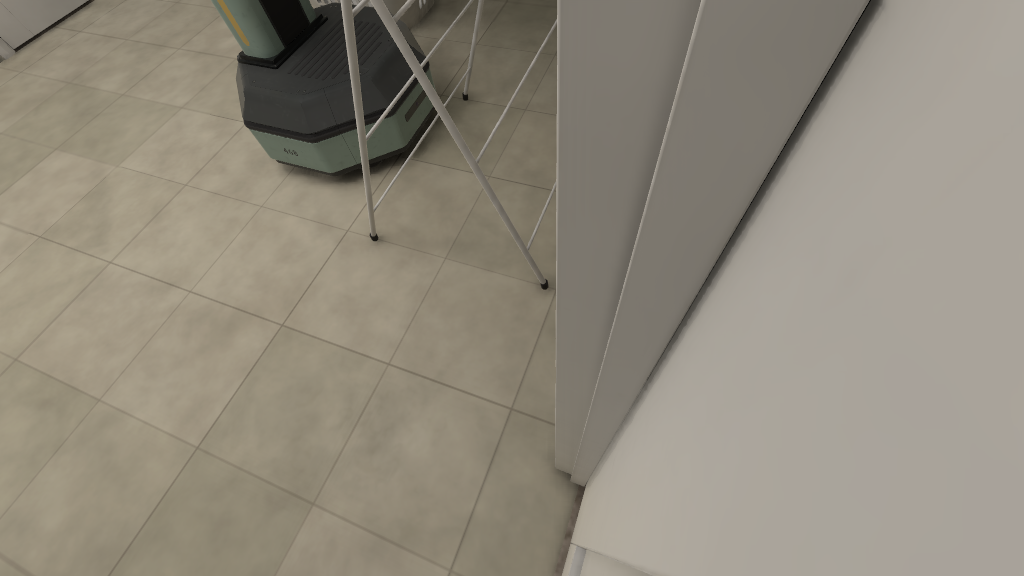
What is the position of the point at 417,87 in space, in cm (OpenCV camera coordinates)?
(-26.8, -57.0, 121.2)

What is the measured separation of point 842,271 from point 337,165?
51.08 inches

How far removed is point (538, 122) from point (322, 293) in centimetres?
80.9

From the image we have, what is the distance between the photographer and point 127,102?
5.166 feet

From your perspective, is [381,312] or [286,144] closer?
[381,312]

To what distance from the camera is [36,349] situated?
1062mm

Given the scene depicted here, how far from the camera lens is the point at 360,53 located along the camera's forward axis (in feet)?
3.744

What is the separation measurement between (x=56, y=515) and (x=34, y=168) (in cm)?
123.2

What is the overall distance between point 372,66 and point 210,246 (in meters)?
0.665

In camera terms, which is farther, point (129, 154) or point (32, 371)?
point (129, 154)

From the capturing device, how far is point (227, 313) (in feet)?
3.501

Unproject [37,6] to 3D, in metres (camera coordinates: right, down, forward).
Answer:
(-2.078, -1.233, 1.869)

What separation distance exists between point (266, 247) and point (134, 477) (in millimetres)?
587

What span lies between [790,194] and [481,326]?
0.909m

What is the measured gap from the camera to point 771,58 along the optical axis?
88 millimetres

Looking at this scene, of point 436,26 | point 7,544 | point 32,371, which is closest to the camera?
point 7,544

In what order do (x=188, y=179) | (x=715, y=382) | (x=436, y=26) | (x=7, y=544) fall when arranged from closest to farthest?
(x=715, y=382) → (x=7, y=544) → (x=188, y=179) → (x=436, y=26)

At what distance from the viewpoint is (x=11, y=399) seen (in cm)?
99.8

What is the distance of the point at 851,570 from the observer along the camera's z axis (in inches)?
1.68

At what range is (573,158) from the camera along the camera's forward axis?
147 mm

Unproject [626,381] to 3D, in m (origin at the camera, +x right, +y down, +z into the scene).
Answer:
(0.073, 0.059, 0.271)

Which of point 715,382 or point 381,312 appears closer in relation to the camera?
point 715,382

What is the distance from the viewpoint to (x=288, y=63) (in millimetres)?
1148
